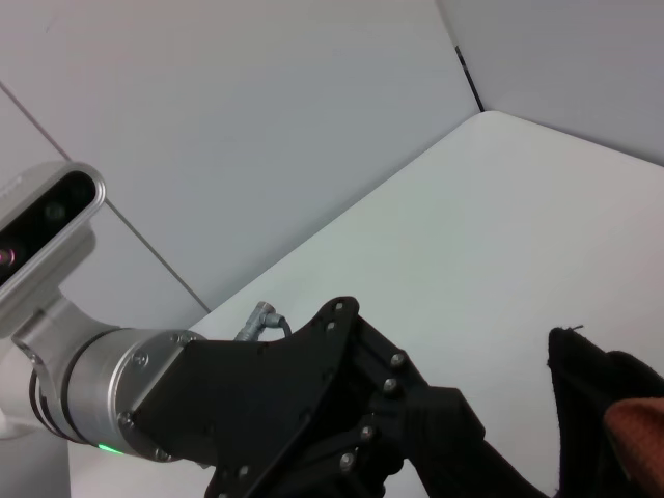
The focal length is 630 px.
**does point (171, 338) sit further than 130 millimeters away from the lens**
yes

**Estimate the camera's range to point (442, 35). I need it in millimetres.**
approx. 702 millimeters

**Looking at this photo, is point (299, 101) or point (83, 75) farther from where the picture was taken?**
point (299, 101)

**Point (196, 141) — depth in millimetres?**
approx. 635 millimeters

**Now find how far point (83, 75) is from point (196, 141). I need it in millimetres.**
approx. 119 millimeters

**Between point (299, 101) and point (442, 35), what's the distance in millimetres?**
approx. 181 millimeters

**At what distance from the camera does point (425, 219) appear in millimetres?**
approx. 642 millimeters

